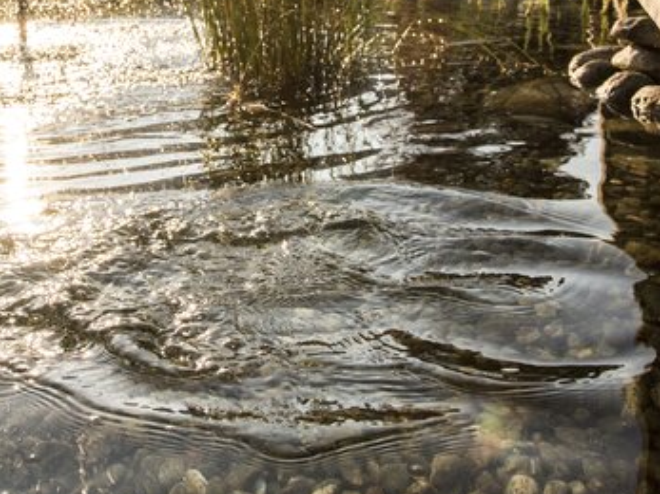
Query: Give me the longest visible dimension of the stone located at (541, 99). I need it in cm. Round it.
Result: I'd guess 29 centimeters.
